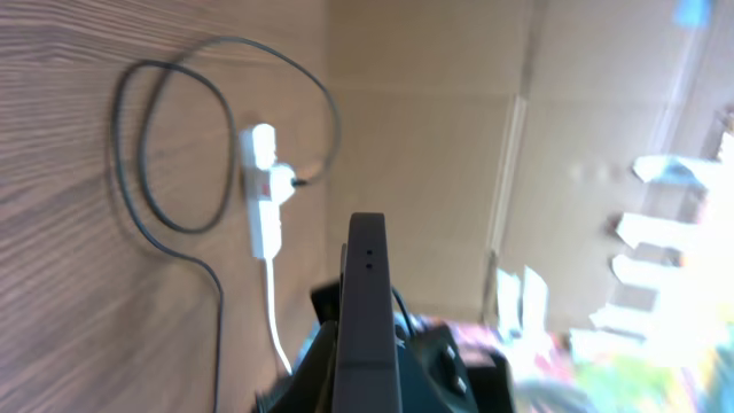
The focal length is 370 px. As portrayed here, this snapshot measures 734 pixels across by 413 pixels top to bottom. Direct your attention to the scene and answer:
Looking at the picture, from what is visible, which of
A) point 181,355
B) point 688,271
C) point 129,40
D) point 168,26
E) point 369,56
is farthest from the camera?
point 688,271

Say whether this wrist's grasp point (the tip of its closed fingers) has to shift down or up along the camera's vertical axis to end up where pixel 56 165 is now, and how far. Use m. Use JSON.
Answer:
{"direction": "up", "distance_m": 0.063}

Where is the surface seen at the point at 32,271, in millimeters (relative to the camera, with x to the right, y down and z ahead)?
(-232, 44, 255)

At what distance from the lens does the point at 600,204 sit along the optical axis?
0.86m

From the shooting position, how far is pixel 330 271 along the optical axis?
3.366 ft

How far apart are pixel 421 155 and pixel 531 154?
0.25 meters

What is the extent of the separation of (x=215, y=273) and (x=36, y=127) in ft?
0.84

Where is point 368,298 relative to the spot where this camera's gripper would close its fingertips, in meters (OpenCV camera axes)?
(0.001, -0.012, -0.008)

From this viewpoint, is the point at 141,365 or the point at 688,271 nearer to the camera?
the point at 141,365

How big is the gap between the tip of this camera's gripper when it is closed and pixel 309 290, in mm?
812

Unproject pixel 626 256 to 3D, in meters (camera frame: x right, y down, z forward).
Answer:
(0.624, 0.119, 0.891)

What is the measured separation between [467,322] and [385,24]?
2.581 ft

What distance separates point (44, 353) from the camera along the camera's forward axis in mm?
268

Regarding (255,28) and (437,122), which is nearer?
(255,28)

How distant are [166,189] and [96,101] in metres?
0.11

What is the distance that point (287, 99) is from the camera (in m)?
0.66

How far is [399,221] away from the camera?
94.9 centimetres

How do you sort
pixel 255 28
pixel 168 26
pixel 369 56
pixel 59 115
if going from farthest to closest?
1. pixel 369 56
2. pixel 255 28
3. pixel 168 26
4. pixel 59 115

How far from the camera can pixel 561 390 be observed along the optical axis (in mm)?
1069

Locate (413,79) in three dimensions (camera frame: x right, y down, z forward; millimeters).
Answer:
(100, -281, 822)

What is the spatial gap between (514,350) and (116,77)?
109.0cm

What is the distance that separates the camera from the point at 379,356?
72 mm

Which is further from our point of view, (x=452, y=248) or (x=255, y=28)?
(x=452, y=248)

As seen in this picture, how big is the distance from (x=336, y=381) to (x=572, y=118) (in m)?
0.89

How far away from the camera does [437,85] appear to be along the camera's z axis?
0.82m

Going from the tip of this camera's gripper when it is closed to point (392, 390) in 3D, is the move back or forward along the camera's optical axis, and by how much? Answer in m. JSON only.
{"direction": "back", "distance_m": 0.030}

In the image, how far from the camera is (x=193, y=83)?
403 mm
